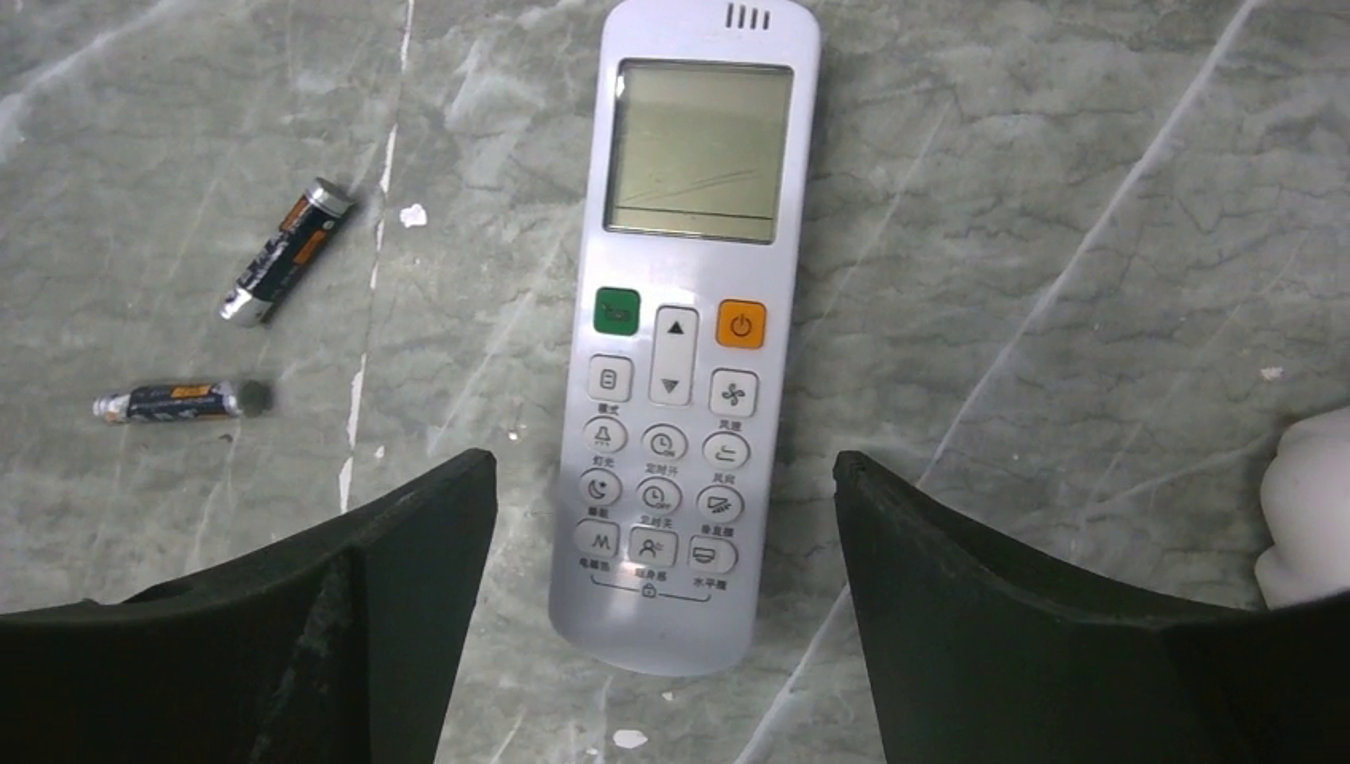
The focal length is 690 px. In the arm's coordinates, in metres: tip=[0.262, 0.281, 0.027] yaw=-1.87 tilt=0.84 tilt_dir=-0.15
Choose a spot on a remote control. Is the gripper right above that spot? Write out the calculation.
Remote control: pixel (706, 99)
Going straight down, the gripper lands at: (661, 465)
Offset right in the image ≈ 0.010 m
Offset up in the image ≈ 0.077 m
Image right, in the arm's axes = (cos(yaw), sin(yaw)) = (cos(-1.87), sin(-1.87)) = (-0.295, -0.956)
Image up, in the arm's axes = (-sin(yaw), cos(yaw)) = (0.956, -0.295)
Move = offset right × image right + offset up × image up = 0.010 × (-0.295, -0.956) + 0.077 × (0.956, -0.295) = (0.071, -0.032) m
Goal = tip + move = (0.262, 0.281) + (0.071, -0.032) = (0.333, 0.249) m
Distance to move = √(0.071² + (-0.032)²) = 0.078 m
Lined up (within 0.02 m)? 0.078 ≥ 0.02, so no
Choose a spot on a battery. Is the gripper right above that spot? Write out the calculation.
Battery: pixel (306, 229)
Going straight down, the gripper lands at: (661, 465)
Offset right in the image ≈ -0.090 m
Offset up in the image ≈ 0.054 m
Image right, in the arm's axes = (cos(yaw), sin(yaw)) = (cos(-1.87), sin(-1.87)) = (-0.295, -0.956)
Image up, in the arm's axes = (-sin(yaw), cos(yaw)) = (0.956, -0.295)
Move = offset right × image right + offset up × image up = -0.090 × (-0.295, -0.956) + 0.054 × (0.956, -0.295) = (0.078, 0.070) m
Goal = tip + move = (0.262, 0.281) + (0.078, 0.070) = (0.340, 0.351) m
Distance to move = √(0.078² + 0.070²) = 0.105 m
Lined up (within 0.02 m)? 0.105 ≥ 0.02, so no
